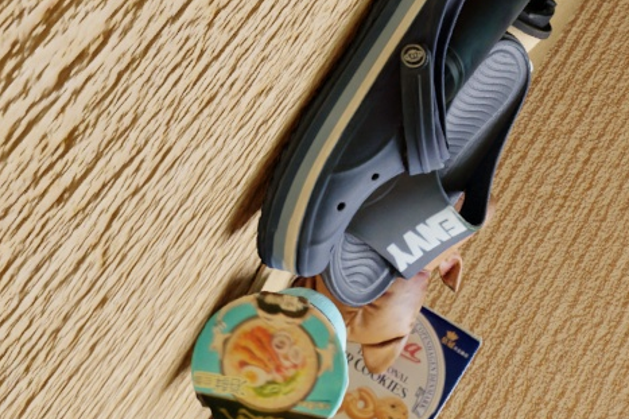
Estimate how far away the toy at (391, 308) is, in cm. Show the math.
Opposite edges: (297, 283), (461, 250)
Actual size across the line of sight ≈ 15.5 cm
Size in pixels = sqrt((461 - 297)^2 + (283 - 250)^2) = 167 px
Focal length ≈ 1240 px
Distance from the camera = focal length * actual size / size in pixels = 1240 * 15.5 / 167 = 115.1 cm
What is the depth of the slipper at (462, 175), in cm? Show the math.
Opposite edges: (530, 65), (341, 303)
Actual size across the line of sight ≈ 25.3 cm
Size in pixels = sqrt((530 - 341)^2 + (303 - 65)^2) = 304 px
Distance from the camera = focal length * actual size / size in pixels = 1240 * 25.3 / 304 = 103.2 cm
